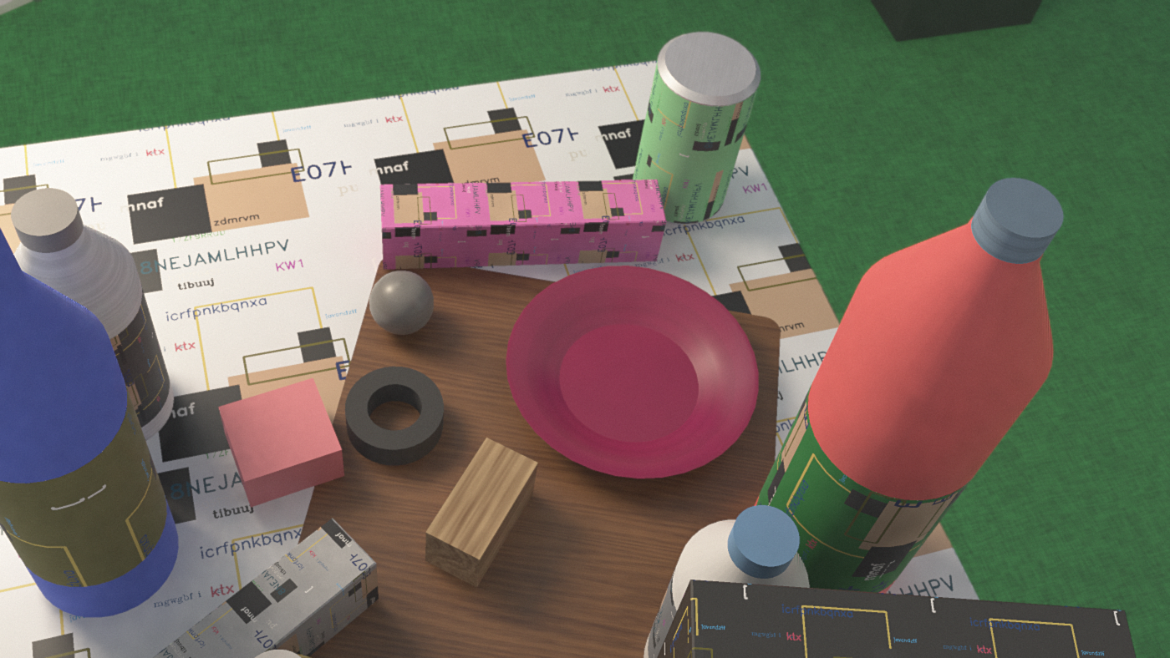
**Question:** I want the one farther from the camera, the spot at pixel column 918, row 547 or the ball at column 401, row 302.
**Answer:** the ball at column 401, row 302

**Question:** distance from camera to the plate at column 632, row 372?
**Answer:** 78.4 centimeters

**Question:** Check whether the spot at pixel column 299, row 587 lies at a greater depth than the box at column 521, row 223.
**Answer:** no

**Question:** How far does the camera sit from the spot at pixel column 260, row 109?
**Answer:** 202.5 centimeters

